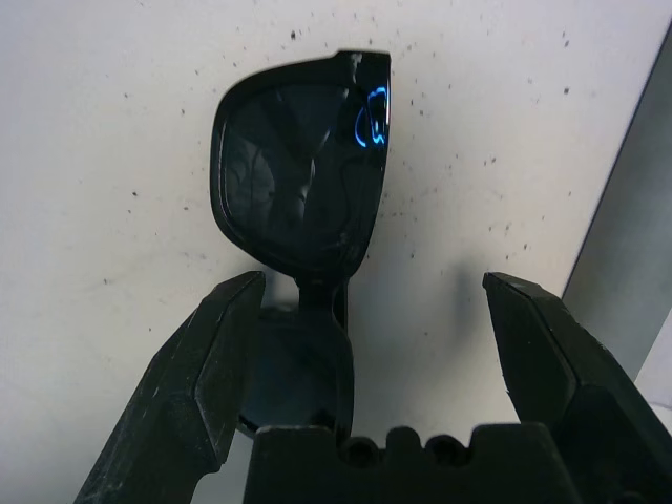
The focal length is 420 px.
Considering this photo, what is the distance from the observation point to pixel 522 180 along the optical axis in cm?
14.0

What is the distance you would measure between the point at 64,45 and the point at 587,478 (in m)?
0.154

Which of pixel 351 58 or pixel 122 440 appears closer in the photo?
pixel 122 440

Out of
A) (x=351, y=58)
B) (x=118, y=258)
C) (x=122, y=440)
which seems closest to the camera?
(x=122, y=440)

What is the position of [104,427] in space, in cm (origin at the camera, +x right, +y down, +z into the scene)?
(-8.5, 6.7, 15.3)

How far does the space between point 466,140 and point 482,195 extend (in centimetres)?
2.0

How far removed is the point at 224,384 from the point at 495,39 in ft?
0.398

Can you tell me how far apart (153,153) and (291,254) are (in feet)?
0.164

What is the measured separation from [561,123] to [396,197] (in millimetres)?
59

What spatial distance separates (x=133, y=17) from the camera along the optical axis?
10.7cm

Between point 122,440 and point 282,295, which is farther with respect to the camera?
point 282,295

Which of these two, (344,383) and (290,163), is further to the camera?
(344,383)

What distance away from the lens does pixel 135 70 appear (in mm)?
112

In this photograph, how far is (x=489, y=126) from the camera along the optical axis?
0.132 meters

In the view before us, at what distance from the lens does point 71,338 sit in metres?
0.138

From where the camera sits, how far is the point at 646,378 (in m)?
0.180

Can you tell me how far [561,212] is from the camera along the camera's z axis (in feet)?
0.481

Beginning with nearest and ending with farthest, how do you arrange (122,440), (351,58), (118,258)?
(122,440), (351,58), (118,258)

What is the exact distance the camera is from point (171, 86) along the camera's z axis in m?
0.114

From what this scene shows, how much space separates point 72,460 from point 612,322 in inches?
8.05

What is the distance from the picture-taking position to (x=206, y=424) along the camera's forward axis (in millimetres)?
79

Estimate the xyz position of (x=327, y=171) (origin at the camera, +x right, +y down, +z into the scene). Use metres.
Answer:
(-0.001, -0.021, 0.111)

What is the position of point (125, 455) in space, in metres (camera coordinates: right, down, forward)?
(-0.033, 0.033, 0.065)
